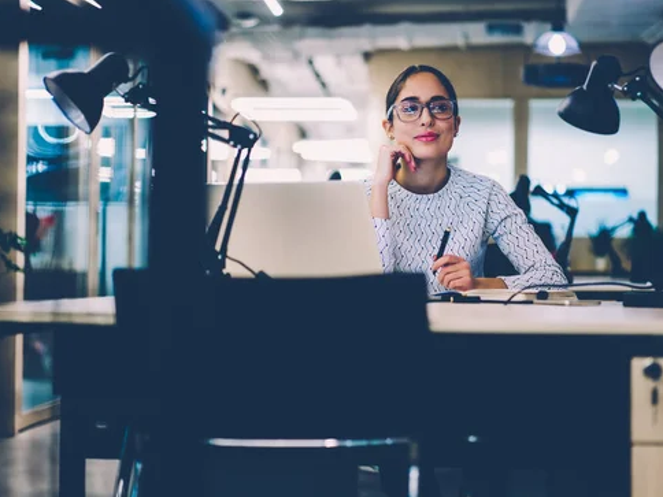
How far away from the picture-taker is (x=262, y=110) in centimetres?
820

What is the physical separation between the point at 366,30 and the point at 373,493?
566cm

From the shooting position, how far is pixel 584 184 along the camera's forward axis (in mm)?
8693

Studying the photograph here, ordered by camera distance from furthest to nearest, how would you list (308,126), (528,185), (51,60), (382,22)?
(308,126) > (382,22) > (51,60) > (528,185)

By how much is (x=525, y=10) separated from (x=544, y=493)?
5.65 m

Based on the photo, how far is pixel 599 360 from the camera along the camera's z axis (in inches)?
58.4

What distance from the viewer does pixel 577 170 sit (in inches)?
344

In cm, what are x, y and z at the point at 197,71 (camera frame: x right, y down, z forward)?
(-17, -22, 103)

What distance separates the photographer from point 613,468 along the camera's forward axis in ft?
4.81

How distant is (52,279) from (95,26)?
4576 mm

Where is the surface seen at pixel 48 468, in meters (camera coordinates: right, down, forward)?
(-1.31, 1.02, 3.79)

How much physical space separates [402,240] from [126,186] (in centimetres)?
461

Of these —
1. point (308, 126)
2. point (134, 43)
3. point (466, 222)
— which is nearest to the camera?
point (134, 43)

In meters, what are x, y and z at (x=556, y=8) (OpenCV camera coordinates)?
(2.15, -2.29, 7.71)

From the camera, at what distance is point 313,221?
179 cm

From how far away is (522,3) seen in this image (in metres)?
7.73

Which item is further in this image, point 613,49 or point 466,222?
point 613,49

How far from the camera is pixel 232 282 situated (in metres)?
1.09

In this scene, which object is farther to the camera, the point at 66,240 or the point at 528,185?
the point at 66,240

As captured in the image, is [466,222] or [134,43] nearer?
[134,43]

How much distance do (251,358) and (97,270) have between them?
5.01 metres

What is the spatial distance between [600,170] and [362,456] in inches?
314

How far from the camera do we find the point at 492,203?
2.37 meters
